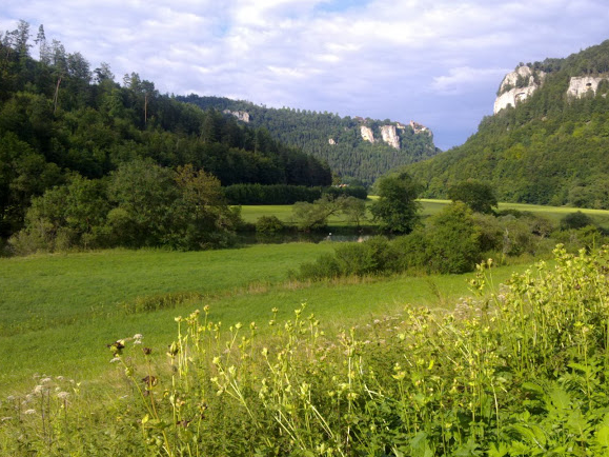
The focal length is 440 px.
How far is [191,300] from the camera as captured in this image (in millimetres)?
20180

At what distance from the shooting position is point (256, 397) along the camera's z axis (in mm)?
3248

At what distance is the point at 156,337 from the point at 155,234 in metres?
29.7

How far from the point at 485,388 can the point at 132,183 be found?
43238 mm

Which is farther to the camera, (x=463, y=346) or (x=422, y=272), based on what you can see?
(x=422, y=272)

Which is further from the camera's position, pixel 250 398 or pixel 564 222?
pixel 564 222

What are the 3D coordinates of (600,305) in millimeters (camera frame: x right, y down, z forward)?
(2711, 711, 4061)

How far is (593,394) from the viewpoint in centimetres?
276

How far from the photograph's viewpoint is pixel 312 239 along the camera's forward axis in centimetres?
5886

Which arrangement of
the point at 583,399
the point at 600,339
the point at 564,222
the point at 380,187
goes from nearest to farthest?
the point at 583,399, the point at 600,339, the point at 564,222, the point at 380,187

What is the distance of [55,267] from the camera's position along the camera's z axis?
29.3m

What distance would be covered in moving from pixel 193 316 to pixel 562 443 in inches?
85.4

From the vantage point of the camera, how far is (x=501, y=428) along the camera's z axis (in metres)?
2.42

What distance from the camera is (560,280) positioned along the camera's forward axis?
424 centimetres

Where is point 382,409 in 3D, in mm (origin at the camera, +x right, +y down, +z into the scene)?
(470, 1092, 2644)

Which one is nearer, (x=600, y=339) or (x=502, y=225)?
(x=600, y=339)

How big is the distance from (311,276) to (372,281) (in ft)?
10.9

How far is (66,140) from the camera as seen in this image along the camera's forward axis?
66824 mm

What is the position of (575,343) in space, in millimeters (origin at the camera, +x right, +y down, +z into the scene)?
(2253, 958, 3669)

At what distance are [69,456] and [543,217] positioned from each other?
55308mm

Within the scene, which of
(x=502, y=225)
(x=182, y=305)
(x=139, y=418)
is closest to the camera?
(x=139, y=418)

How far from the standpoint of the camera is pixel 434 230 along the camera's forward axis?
26.5 metres

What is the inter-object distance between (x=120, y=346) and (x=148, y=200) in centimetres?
4125
